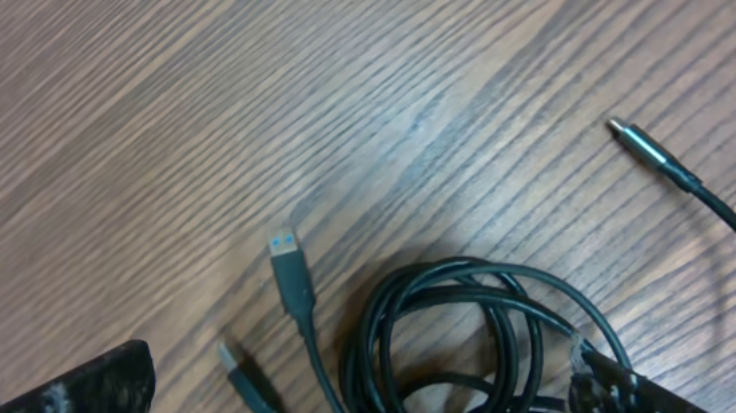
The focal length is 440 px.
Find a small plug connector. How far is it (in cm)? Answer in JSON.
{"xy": [629, 134], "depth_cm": 18.4}
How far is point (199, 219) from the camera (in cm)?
20.6
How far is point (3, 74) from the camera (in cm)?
21.5
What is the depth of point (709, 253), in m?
0.186
